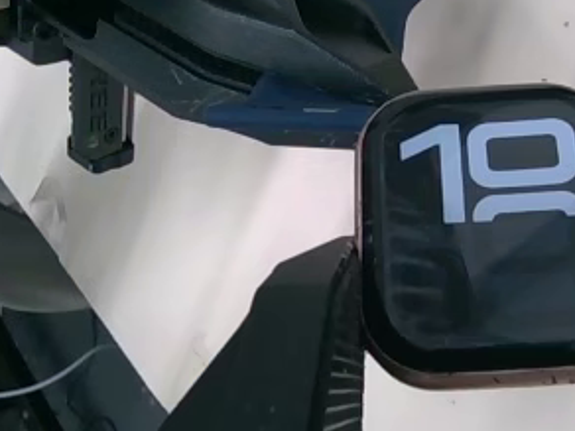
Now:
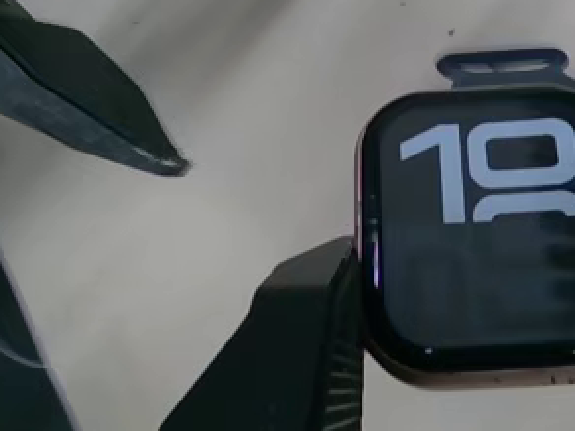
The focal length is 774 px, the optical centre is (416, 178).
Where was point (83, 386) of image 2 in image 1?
hidden
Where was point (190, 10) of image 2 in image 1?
hidden
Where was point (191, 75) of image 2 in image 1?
hidden
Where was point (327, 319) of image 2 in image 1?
on the gripper
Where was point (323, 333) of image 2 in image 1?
on the gripper
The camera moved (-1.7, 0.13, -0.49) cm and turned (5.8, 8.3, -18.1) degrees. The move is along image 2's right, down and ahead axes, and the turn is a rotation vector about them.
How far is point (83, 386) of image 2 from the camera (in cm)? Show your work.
Same point in image 1: hidden, so can't triangulate
Depth by eye ≈ 23.7 cm
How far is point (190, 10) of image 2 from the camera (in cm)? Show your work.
Same point in image 1: hidden, so can't triangulate
Depth by eye ≈ 28.8 cm
